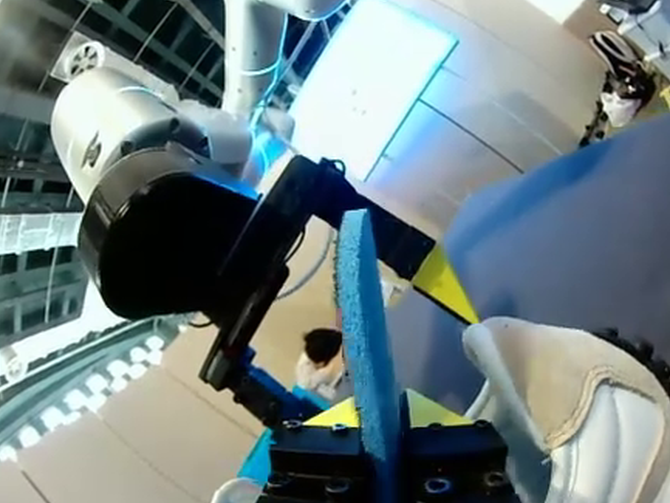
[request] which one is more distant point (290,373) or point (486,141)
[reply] Point (290,373).
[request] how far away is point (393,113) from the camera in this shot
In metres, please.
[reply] Approx. 1.75 m.
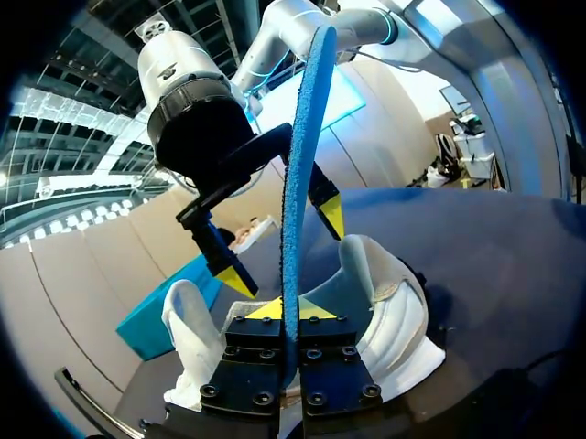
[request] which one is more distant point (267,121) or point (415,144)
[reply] Point (415,144).
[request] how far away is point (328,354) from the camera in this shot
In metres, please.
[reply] Approx. 0.06 m.
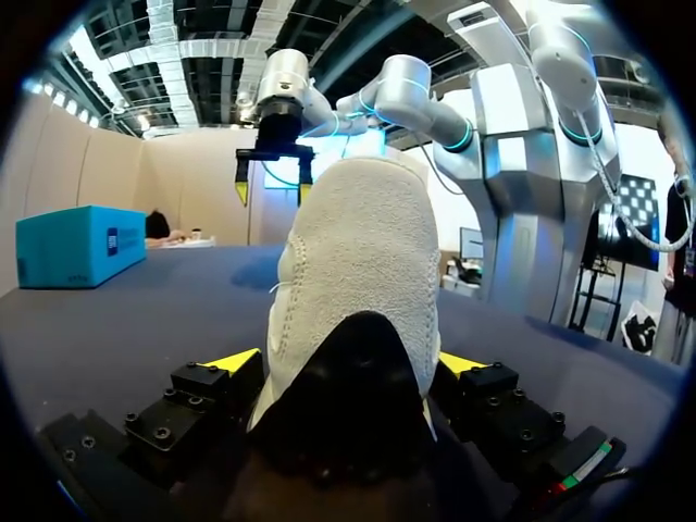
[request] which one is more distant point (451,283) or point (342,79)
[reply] Point (342,79).
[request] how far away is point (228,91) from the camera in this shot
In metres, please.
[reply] Approx. 3.71 m.
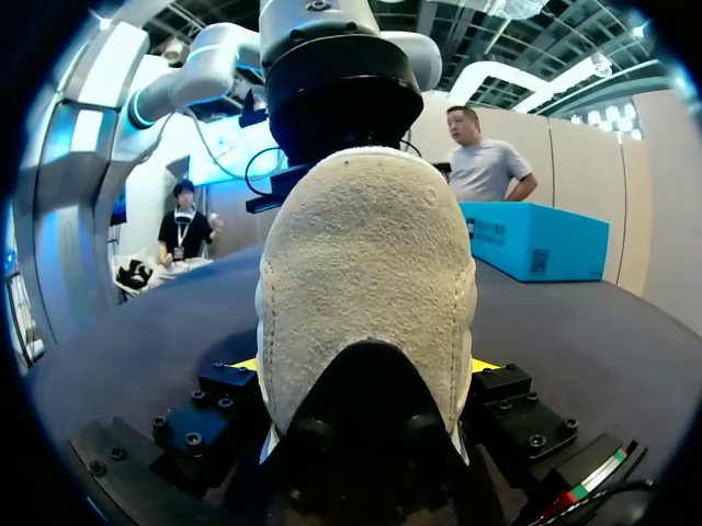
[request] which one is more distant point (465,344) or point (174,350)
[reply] Point (174,350).
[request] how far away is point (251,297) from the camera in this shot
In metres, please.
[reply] Approx. 0.27 m.
